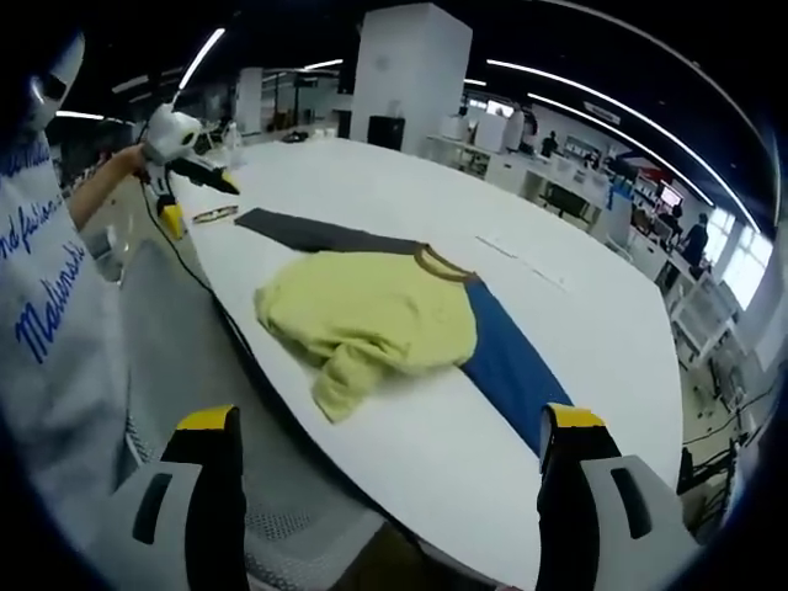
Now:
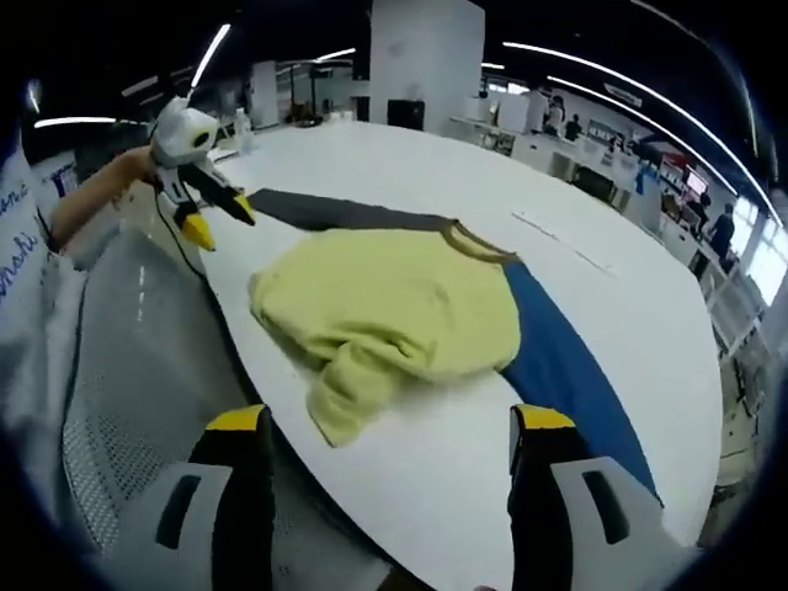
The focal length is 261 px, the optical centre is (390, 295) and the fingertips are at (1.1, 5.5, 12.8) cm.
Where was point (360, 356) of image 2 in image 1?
[354, 355]
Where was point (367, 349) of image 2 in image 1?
[359, 349]
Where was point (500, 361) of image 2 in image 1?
[459, 358]
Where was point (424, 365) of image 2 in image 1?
[401, 360]
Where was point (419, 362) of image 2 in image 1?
[397, 358]
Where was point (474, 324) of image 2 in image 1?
[439, 330]
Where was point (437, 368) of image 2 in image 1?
[410, 363]
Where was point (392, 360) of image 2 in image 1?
[379, 357]
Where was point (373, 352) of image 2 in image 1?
[364, 352]
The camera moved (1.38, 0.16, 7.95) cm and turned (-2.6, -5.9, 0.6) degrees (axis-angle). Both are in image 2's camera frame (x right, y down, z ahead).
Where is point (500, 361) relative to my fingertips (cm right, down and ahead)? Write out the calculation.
Match in image 1: (459, 358)
Lens distortion: too large to triangulate
Depth by eye: about 24.3 cm
Right of the camera: about 11.2 cm
Down from the camera: about 6.7 cm
Offset = (right, down, depth) - fingertips = (11.2, 6.7, 24.3) - (1.1, 5.5, 12.8) = (10.1, 1.2, 11.5) cm
If I closed now, would that point be between the fingertips? no
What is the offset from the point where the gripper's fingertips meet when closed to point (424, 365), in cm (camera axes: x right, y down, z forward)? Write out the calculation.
Match in image 1: (401, 360)
Lens distortion: small
Corrected for the turn = (401, 360) rotated by (2.6, 5.9, -0.6) degrees = (429, 348)
Shift in y = 348 - 365 = -17 px
Pixels from centre = 348 - 295 = 53 px
Depth = (focal length * move down - pixels from centre * move ahead) / shift = (261 * 0.16 - 53 * 7.95) / (-17) = (41.76 - 421.35) / (-17) = -379.59 / (-17) = 22.3 cm
Right of the camera: about 3.0 cm
Down from the camera: about 6.2 cm
Offset = (right, down, depth) - fingertips = (3.0, 6.2, 22.3) - (1.1, 5.5, 12.8) = (1.9, 0.7, 9.5) cm
If I closed now, would that point be between the fingertips? no
